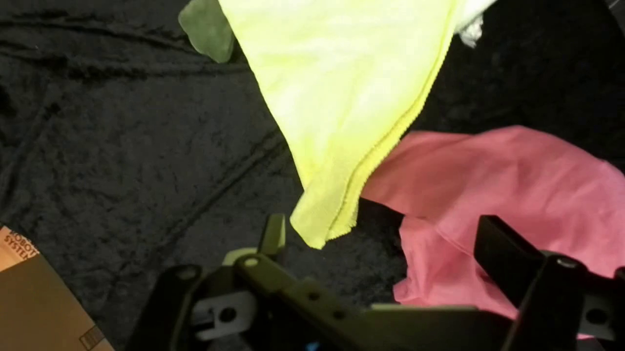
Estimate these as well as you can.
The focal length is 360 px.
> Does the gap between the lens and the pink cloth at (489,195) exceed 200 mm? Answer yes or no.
yes
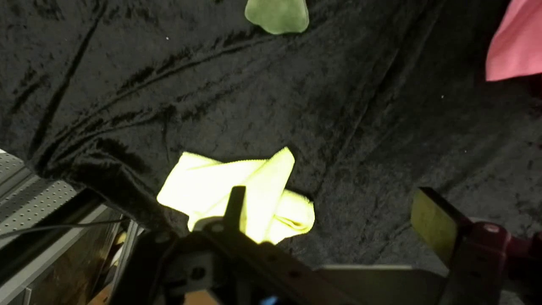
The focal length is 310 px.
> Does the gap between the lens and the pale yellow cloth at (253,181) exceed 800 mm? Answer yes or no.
no
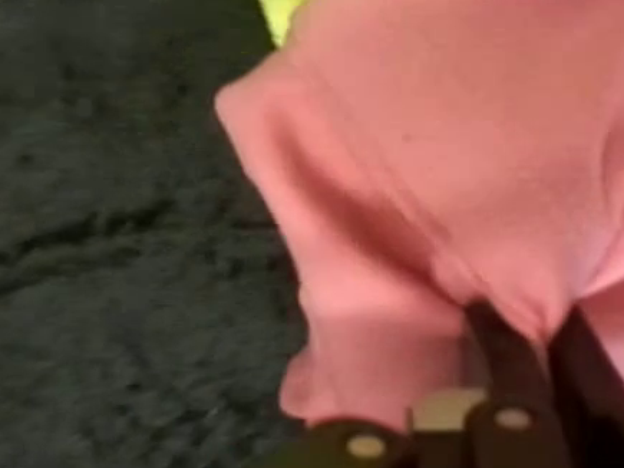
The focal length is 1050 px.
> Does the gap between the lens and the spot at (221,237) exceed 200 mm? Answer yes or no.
yes
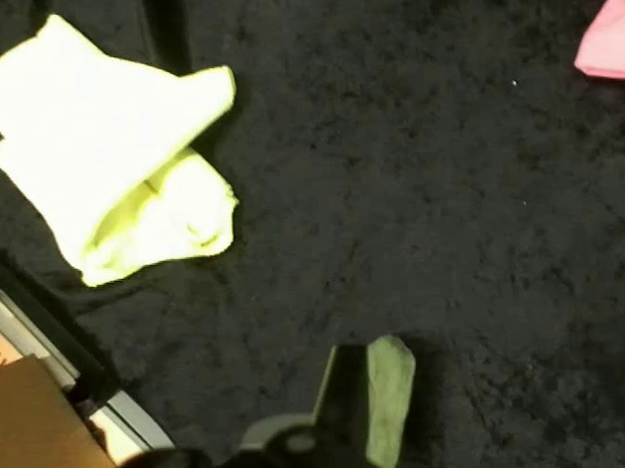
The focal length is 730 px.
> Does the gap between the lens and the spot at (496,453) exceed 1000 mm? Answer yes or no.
no
